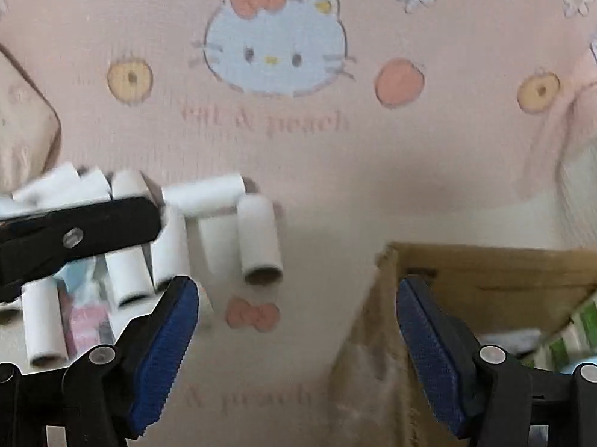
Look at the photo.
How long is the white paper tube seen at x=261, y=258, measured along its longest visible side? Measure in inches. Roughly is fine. It's 4 inches long.
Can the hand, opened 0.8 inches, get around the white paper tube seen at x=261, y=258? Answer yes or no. no
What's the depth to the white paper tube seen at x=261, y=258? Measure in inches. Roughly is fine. About 15 inches.
